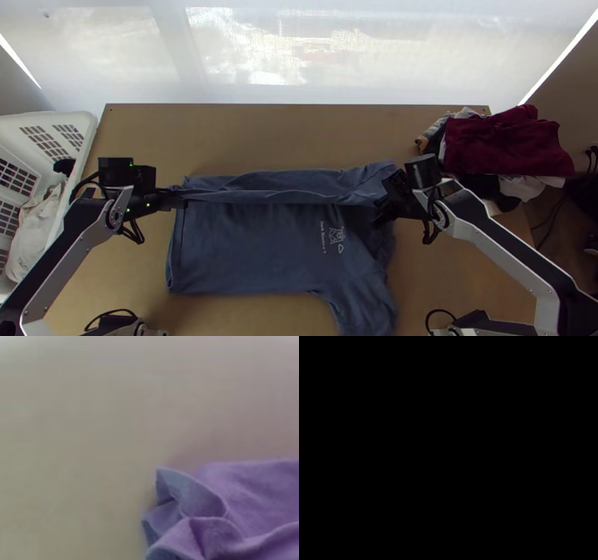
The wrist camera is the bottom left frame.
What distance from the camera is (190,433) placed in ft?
0.822

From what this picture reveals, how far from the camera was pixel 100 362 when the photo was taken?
309 millimetres

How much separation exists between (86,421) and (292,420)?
198mm

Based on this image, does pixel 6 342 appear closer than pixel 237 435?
No

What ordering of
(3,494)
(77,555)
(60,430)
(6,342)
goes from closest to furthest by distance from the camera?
(77,555) < (3,494) < (60,430) < (6,342)

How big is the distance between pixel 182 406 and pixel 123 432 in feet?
0.202

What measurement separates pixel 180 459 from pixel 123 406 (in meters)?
0.078

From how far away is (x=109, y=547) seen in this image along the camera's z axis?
0.200 meters

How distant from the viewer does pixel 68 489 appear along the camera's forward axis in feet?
0.746

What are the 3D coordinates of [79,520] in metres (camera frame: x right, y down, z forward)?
(-0.055, 0.054, 0.213)

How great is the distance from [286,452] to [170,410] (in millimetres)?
113

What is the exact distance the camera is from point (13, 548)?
0.664 feet

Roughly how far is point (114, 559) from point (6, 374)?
0.846 ft

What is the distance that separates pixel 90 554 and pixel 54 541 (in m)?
0.031

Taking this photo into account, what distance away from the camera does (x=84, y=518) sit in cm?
21.3

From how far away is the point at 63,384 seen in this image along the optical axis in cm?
29.4

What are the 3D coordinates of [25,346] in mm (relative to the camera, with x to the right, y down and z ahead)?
(-169, -139, 343)

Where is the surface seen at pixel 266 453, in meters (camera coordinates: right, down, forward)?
(0.102, 0.003, 0.237)

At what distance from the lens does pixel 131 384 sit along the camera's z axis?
288 millimetres

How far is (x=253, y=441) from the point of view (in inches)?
9.62

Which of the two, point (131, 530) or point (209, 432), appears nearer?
point (131, 530)

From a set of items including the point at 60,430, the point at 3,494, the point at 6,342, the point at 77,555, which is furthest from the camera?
the point at 6,342

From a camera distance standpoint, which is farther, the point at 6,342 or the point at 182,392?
the point at 6,342
